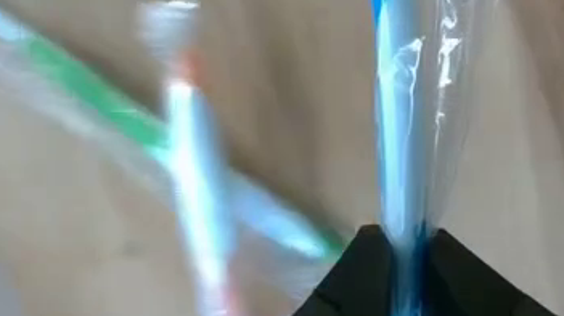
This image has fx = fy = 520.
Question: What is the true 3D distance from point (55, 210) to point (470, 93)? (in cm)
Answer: 14.5

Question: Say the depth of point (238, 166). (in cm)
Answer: 17.2

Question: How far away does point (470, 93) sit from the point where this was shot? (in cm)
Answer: 15.0

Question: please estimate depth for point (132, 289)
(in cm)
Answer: 19.3

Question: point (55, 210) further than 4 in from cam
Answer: yes

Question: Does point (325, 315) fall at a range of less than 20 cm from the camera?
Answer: yes

